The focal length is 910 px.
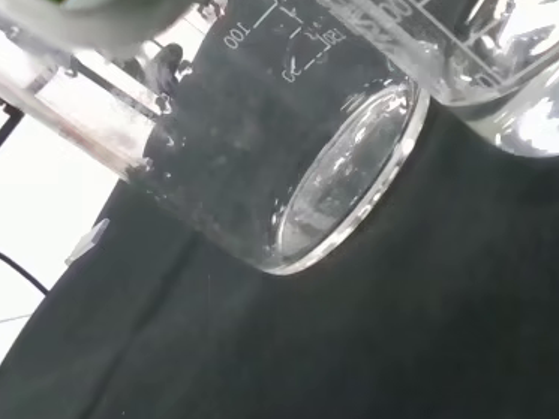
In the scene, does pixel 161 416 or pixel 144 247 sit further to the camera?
pixel 144 247

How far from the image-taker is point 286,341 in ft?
0.625

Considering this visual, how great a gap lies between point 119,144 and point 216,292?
0.208 feet

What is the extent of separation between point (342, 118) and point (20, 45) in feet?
0.228

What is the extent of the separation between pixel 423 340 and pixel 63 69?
0.100 metres

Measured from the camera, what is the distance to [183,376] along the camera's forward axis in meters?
0.233

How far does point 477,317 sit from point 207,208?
0.309 ft

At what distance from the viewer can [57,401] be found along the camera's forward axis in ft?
1.092

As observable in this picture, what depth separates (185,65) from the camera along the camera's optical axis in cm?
20.1

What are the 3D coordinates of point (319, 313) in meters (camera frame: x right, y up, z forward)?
(0.008, -0.021, 0.184)

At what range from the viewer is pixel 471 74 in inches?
5.40

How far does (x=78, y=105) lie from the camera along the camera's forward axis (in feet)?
0.662

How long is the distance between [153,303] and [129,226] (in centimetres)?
13.3

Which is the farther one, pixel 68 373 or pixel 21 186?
pixel 21 186

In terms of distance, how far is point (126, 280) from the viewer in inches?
14.36

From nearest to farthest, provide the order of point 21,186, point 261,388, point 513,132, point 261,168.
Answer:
point 513,132, point 261,388, point 261,168, point 21,186

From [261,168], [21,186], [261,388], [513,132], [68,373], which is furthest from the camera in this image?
[21,186]

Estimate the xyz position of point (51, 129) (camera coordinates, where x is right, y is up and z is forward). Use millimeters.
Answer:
(-50, 17, 208)

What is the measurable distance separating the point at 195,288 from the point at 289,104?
86 millimetres

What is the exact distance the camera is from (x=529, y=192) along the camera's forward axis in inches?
5.68

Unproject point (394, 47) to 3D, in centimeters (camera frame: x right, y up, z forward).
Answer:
(1.8, 2.5, 14.1)

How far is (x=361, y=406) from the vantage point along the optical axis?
0.148 m
